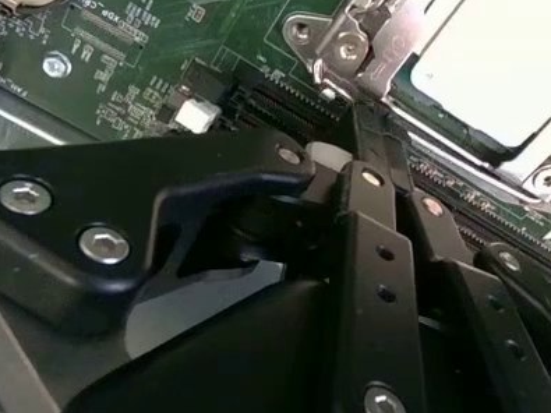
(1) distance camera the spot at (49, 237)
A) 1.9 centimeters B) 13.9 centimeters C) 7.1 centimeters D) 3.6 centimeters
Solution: C)
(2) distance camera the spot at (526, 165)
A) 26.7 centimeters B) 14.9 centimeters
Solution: B)
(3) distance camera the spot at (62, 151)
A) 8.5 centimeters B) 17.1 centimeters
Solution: A)
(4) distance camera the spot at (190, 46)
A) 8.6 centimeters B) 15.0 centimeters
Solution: B)
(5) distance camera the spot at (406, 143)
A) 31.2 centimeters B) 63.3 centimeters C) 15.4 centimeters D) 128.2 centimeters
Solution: C)
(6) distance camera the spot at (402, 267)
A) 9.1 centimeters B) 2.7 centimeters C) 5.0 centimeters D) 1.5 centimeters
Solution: A)
